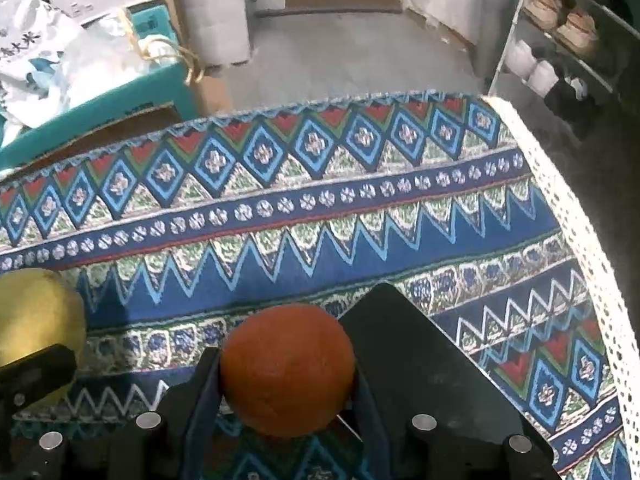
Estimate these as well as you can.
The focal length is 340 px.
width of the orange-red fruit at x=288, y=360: 4.3 cm
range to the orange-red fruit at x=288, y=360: 9.6 cm
